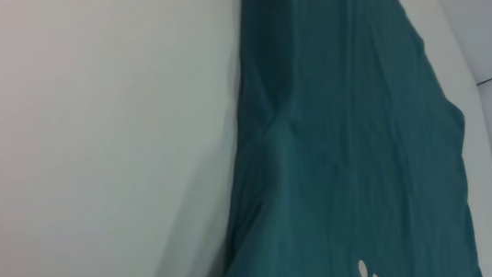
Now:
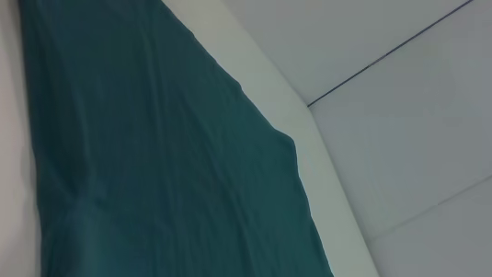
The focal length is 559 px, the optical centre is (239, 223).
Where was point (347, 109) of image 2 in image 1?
out of view
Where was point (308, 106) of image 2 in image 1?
[478, 84]
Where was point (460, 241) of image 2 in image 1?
out of view
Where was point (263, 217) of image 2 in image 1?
[426, 189]
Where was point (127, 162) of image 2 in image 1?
[317, 94]
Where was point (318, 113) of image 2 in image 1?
[486, 95]
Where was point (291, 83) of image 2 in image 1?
[466, 55]
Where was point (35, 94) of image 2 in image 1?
out of view
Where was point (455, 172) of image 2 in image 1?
out of view
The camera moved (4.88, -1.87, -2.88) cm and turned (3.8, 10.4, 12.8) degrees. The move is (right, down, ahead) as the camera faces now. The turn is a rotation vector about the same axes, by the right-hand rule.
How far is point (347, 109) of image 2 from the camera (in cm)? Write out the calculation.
In image 1: out of view, so can't triangulate
Estimated depth ~ 123.3 cm
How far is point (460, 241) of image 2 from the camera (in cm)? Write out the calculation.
In image 1: out of view, so can't triangulate
Estimated depth ~ 99.1 cm
